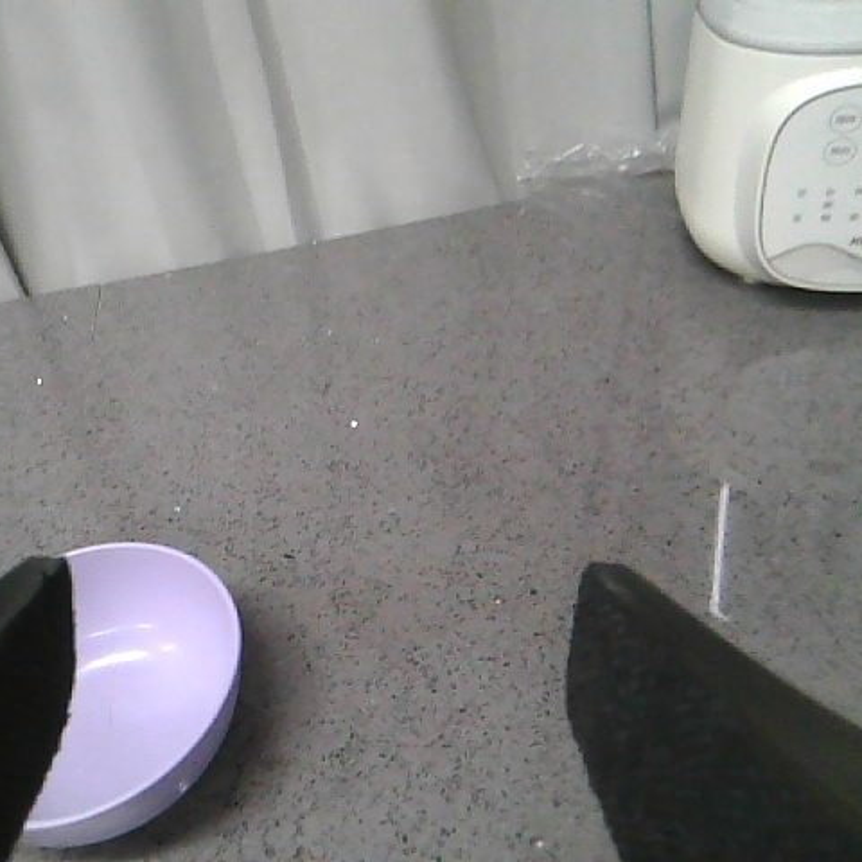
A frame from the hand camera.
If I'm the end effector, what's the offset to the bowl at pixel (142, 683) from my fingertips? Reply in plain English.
83mm to the left, 194mm down and 233mm forward, relative to the hand.
